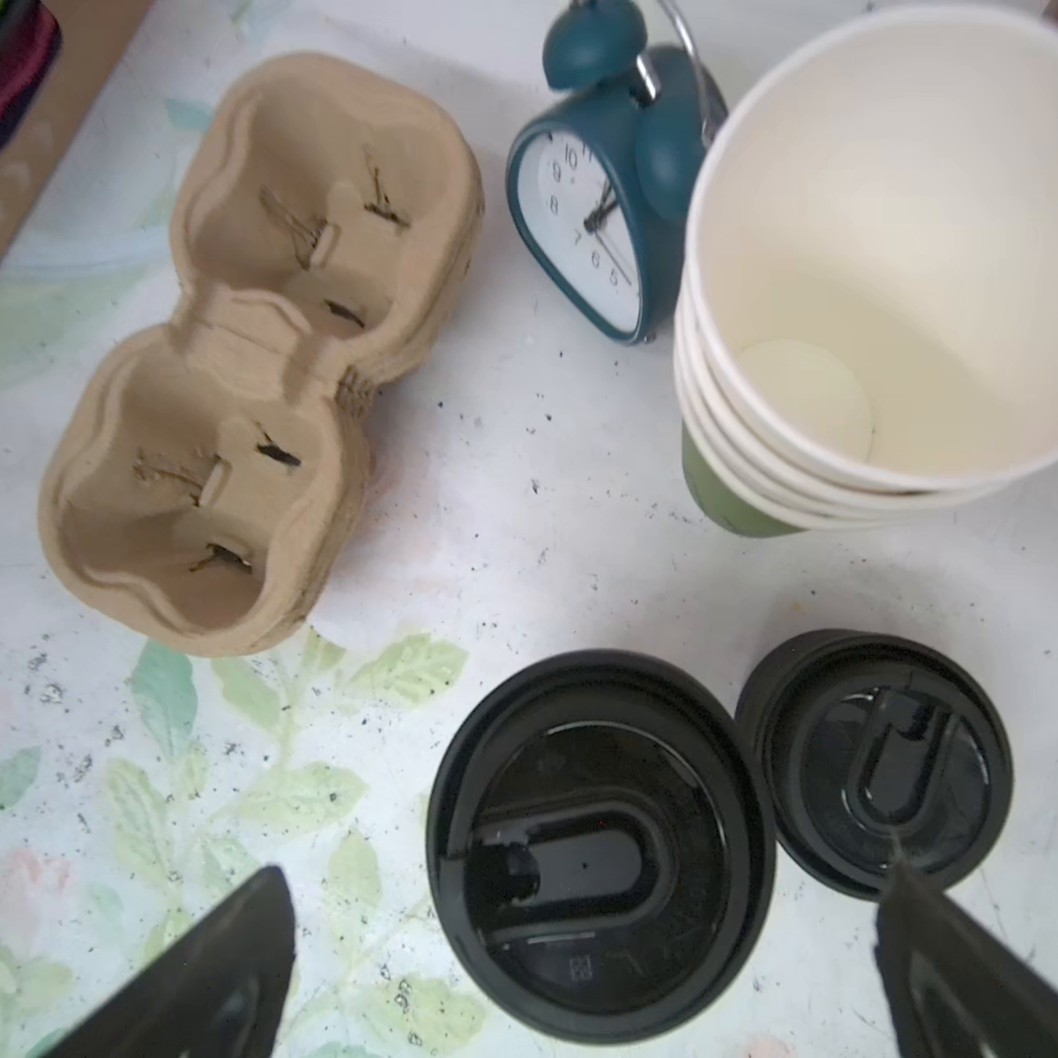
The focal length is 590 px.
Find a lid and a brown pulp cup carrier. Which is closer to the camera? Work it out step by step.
Lid: at (597, 843), depth ≈ 13.6 cm
Brown pulp cup carrier: at (204, 482), depth ≈ 25.5 cm
Comparison: 13.6 < 25.5
Closer: lid
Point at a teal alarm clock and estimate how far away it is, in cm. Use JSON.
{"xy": [603, 163], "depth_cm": 19.6}
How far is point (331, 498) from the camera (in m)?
0.209
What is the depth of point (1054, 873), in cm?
24.3
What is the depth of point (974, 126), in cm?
11.1
